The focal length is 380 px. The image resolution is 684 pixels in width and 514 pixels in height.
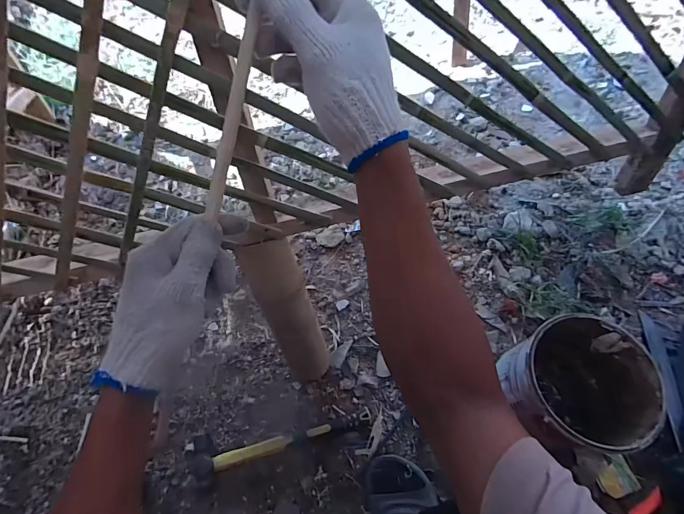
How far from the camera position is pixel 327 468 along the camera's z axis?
26.18 inches

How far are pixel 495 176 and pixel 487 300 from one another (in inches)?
12.96

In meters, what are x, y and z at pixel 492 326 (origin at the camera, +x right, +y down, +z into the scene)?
(0.297, 0.137, 0.744)

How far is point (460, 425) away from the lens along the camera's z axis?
0.965 feet

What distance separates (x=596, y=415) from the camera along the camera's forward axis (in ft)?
2.109

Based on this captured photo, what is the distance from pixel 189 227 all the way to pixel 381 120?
179 mm

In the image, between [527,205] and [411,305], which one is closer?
[411,305]

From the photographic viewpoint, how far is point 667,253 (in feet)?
2.616

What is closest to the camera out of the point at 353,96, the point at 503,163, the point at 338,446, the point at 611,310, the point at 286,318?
the point at 353,96

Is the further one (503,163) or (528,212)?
(528,212)

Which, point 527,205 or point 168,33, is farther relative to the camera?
point 527,205

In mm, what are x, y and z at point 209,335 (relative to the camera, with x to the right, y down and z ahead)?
(-272, 161, 772)

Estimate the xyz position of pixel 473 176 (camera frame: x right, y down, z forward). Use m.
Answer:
(0.183, -0.111, 0.522)

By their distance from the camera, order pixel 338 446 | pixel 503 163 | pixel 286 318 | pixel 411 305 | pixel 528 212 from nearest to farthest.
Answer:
pixel 411 305 → pixel 503 163 → pixel 286 318 → pixel 338 446 → pixel 528 212

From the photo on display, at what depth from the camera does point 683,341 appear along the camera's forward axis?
0.728 m

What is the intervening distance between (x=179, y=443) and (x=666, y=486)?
2.645 ft

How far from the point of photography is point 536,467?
9.76 inches

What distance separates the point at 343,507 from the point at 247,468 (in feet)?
0.591

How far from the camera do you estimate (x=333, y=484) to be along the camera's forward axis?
652mm

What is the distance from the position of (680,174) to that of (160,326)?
114.6 centimetres

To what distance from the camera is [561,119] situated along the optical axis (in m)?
0.491

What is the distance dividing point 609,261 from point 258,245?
2.367ft

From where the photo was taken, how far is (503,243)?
812 millimetres
